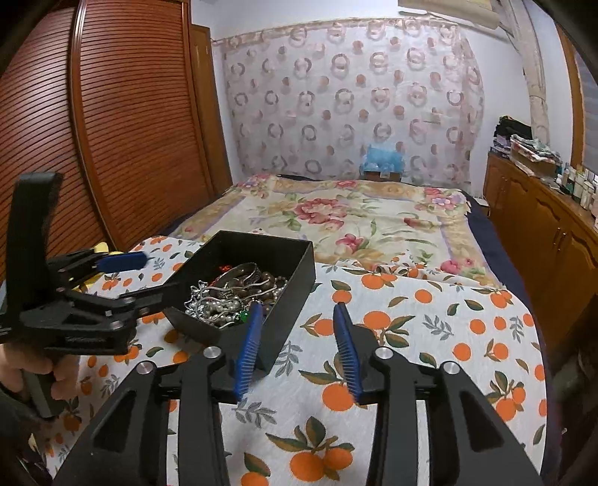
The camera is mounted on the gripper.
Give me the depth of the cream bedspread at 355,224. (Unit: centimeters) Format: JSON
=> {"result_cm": 93.0}
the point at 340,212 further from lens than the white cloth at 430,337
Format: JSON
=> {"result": true}
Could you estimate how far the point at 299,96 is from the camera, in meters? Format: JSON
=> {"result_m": 1.666}
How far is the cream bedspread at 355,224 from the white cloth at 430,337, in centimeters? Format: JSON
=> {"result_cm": 77.5}
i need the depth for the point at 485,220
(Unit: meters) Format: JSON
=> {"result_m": 0.861}
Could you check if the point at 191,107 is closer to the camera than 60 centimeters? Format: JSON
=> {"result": false}
